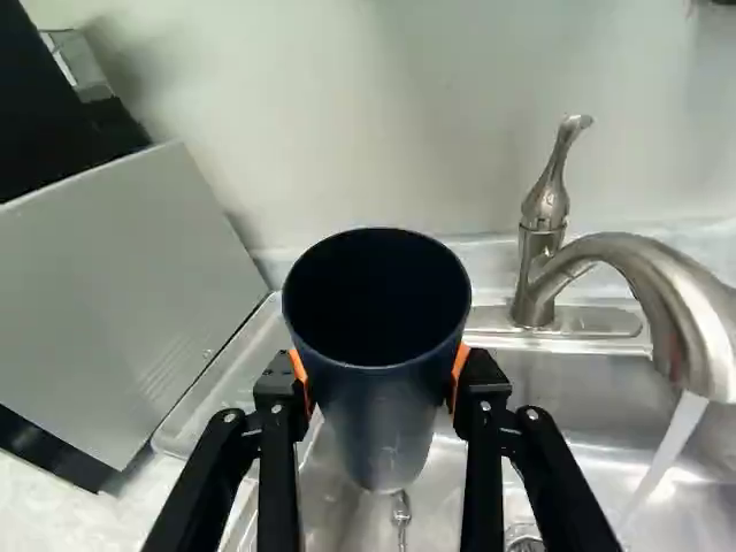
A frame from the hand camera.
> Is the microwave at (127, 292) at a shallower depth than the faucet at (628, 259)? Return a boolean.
false
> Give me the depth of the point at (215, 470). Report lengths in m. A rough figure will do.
about 0.10 metres
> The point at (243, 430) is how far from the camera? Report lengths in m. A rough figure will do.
about 0.12 metres
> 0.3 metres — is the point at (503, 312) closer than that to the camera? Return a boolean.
false
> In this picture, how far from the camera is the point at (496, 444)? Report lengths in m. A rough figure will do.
about 0.11 metres
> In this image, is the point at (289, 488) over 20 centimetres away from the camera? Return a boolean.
false
